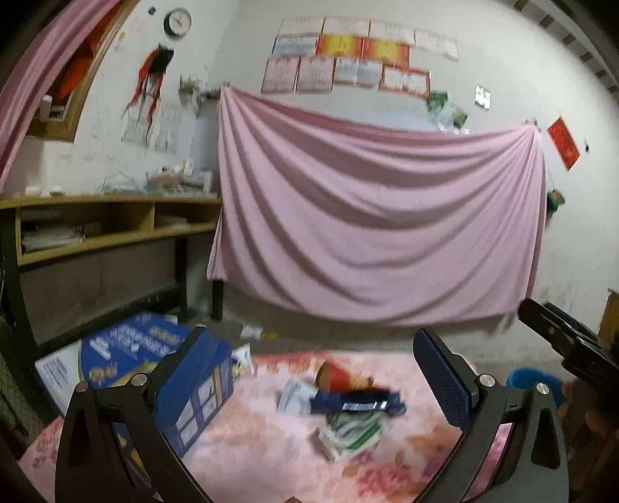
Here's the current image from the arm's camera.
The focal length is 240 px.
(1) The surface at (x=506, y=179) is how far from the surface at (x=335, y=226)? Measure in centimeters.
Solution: That's roughly 99.9 cm.
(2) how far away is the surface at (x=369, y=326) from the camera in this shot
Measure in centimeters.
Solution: 122.6 cm, roughly.
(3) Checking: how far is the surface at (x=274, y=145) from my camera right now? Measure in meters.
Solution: The depth is 1.050 m.
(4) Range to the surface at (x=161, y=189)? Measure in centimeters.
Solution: Roughly 90.3 cm.
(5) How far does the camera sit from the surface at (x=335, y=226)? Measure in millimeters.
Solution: Somewhere near 1099 mm.
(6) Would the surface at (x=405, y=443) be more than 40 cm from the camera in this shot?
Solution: no
